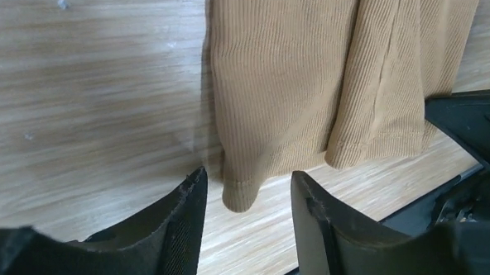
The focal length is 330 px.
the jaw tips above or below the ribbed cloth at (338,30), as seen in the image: Below.
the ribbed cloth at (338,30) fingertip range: 8.0 cm.
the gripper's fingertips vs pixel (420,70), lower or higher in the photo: Lower.
